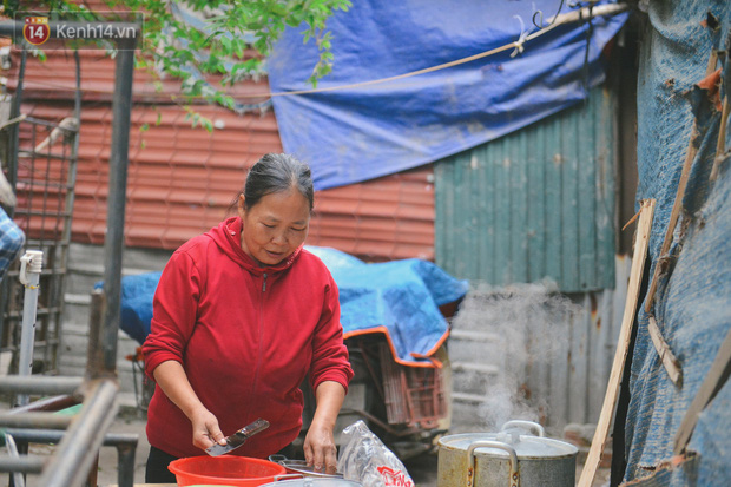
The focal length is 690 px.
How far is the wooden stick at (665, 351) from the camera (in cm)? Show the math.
Edges: (648, 318), (681, 385)
True size ≈ 24.8 cm
Size in the image = √((681 − 648)² + (385 − 318)²) = 75 px
Distance from the camera = focal length × true size / size in the image = 690 × 24.8 / 75 = 228.2 cm
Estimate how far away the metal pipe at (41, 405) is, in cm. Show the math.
Edges: (11, 411), (79, 399)
True size ≈ 20.8 cm
Size in the image = √((79 − 11)² + (411 − 399)²) = 69 px
Distance from the camera = focal length × true size / size in the image = 690 × 20.8 / 69 = 208.0 cm
